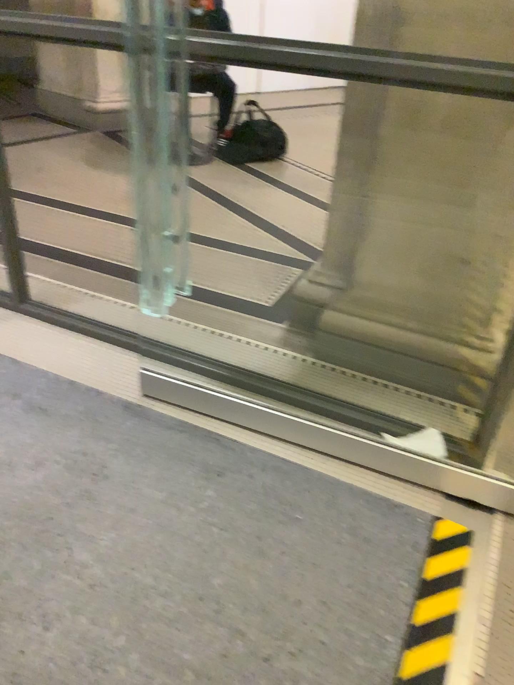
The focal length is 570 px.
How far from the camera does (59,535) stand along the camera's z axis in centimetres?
155

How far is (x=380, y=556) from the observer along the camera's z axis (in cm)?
155

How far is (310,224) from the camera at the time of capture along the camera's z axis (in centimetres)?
362

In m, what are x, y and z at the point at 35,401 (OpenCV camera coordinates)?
(-0.78, 0.23, 2.00)

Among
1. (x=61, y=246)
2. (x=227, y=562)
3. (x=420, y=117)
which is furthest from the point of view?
(x=61, y=246)

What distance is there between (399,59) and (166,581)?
1465 mm

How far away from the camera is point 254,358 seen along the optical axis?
91.3 inches

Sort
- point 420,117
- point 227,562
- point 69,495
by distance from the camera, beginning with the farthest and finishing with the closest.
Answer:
point 420,117 > point 69,495 > point 227,562

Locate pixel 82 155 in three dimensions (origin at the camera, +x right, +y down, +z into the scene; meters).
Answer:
(-1.41, -1.47, 4.63)

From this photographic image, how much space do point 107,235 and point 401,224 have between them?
1.91 meters

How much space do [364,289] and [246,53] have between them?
1000 millimetres

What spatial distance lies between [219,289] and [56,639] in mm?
1870

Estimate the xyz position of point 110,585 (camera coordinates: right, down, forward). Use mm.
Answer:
(-368, 632, 1430)

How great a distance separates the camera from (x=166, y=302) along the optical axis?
6.60 ft

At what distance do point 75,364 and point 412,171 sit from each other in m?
1.43

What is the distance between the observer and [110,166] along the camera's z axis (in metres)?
4.43

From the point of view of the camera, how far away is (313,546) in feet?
5.16

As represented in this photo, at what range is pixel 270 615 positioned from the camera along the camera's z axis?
1.39 meters

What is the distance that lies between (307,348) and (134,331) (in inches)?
29.2

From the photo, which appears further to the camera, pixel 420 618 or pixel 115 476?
pixel 115 476

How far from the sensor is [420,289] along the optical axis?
83.6 inches

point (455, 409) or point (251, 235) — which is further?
point (251, 235)

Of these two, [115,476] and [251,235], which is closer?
[115,476]
